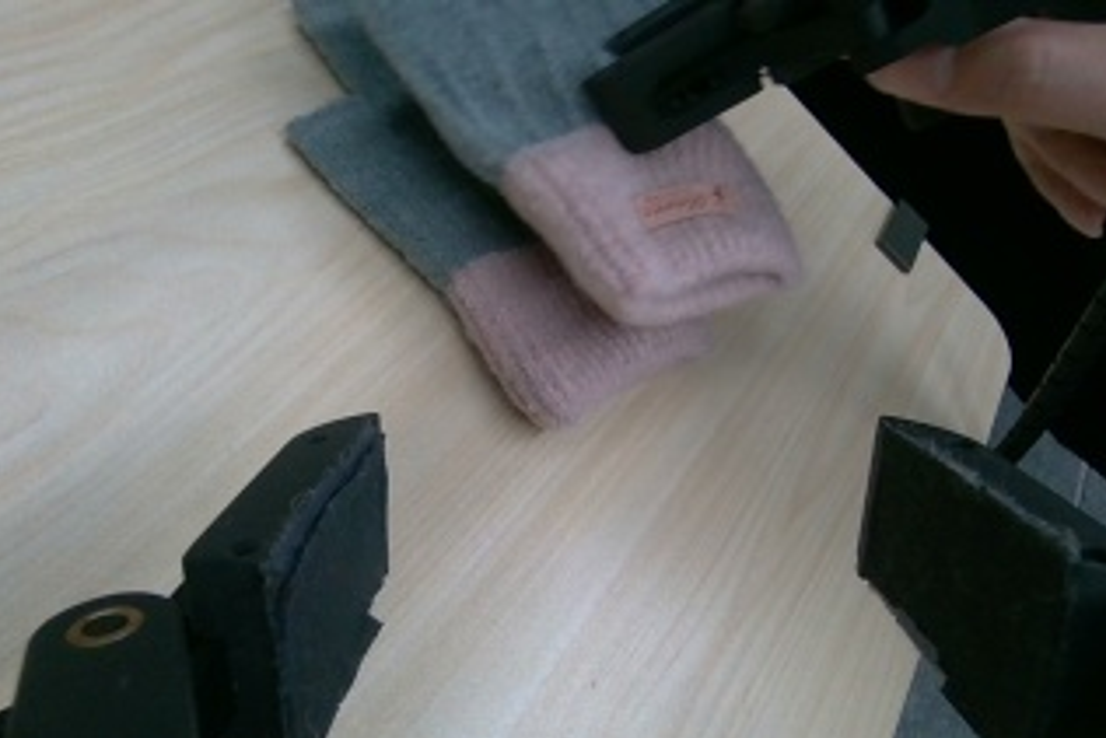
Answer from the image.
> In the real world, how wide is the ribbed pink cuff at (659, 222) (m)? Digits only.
0.047
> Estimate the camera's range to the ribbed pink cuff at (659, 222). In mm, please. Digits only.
195
